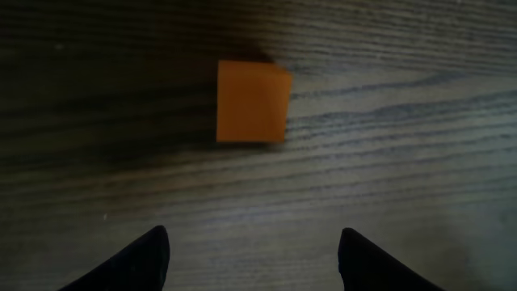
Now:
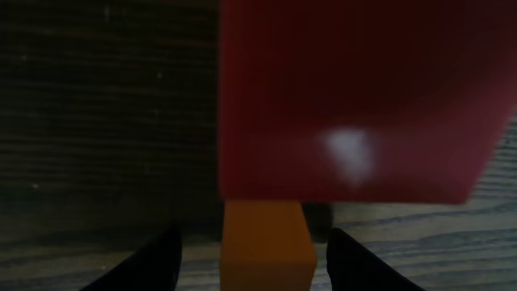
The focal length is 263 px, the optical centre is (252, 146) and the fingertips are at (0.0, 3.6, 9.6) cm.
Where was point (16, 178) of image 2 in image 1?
[43, 37]
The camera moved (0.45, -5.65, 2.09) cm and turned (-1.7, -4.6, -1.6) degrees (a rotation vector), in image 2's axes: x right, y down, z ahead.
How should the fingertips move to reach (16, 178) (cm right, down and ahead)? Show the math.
Match in image 1: (43, 37)
Lens distortion: small
With the camera's turn undone = (43, 37) rotated by (1.7, 4.6, 1.6) degrees = (76, 29)
Parallax in y = 29 - 178 = -149 px
Pixels from centre = 29 - 146 = -117 px
Depth = (focal length * move down - pixels from centre * move ahead) / parallax = (263 * (-5.65) - (-117) * 2.09) / (-149) = (-1485.95 - (-244.53)) / (-149) = -1241.42 / (-149) = 8.3 cm
Right of the camera = (x - centre x) * depth / focal length = (16 - 252) * 8.3 / 263 = -7.4 cm
Down from the camera = (y - centre y) * depth / focal length = (178 - 146) * 8.3 / 263 = 1.0 cm
Offset = (right, down, depth) - fingertips = (-7.4, 1.0, 8.3) - (0.0, 3.6, 9.6) = (-7.4, -2.6, -1.3) cm
Would closing now pinch that exact spot? no
